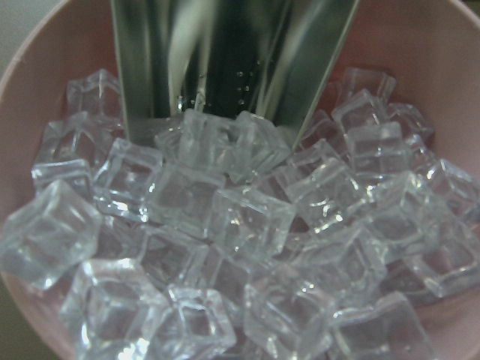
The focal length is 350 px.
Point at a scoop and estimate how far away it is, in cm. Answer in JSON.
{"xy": [222, 58], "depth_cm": 15.9}
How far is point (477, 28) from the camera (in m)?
0.16
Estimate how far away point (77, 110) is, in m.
0.16
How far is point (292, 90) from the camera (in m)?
0.17
